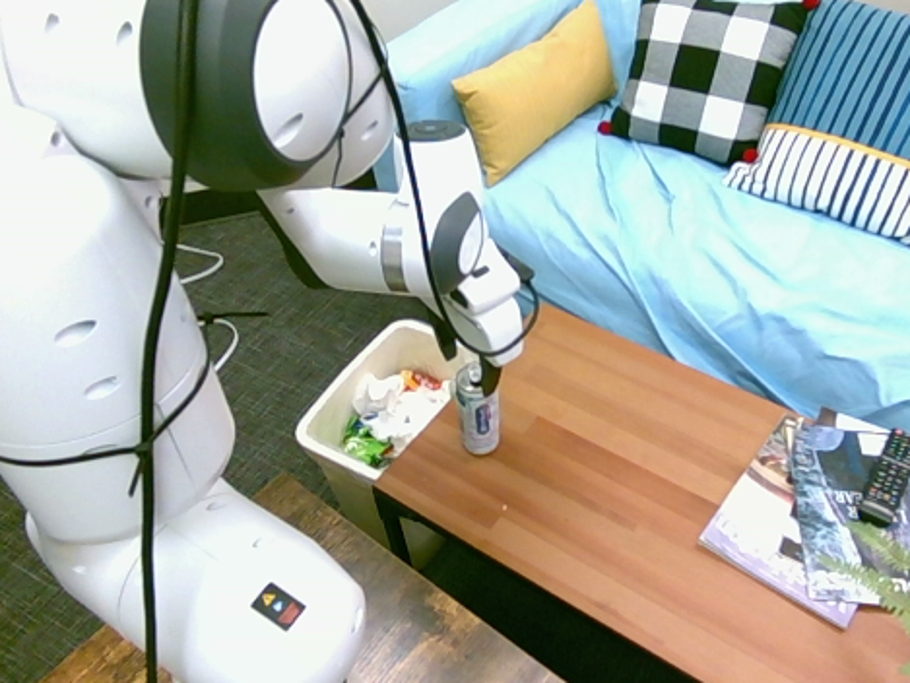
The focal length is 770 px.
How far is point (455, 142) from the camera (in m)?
0.73
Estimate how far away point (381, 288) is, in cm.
73.5
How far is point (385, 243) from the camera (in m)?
0.70
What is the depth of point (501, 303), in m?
0.83
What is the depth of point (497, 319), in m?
0.83
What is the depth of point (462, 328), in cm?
89.6
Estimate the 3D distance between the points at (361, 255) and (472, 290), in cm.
13.9
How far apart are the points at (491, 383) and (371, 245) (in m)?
0.30
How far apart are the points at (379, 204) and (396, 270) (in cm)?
6.5
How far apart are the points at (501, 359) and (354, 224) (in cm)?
23.3
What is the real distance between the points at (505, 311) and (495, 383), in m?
0.15
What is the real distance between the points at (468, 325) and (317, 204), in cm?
24.3
